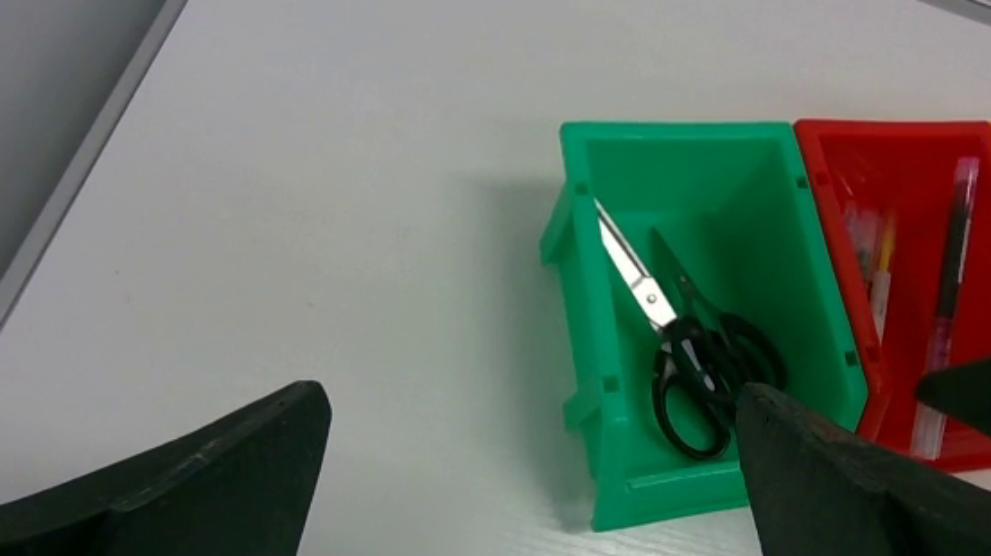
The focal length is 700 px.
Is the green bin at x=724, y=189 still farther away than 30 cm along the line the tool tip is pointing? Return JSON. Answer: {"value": false}
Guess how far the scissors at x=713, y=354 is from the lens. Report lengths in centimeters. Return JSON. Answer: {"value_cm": 33.5}
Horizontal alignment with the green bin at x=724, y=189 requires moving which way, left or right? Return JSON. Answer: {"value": "right"}
